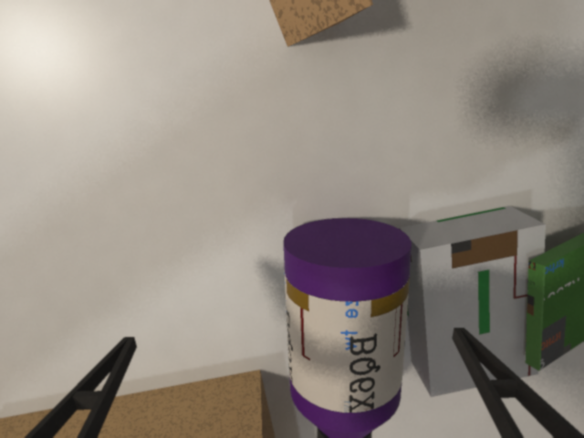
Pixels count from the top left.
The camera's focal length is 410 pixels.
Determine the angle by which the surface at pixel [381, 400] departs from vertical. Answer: 66°
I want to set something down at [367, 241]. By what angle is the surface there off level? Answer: 90°
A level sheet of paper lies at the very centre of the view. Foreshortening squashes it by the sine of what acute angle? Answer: 69°
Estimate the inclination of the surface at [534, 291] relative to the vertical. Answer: 21°
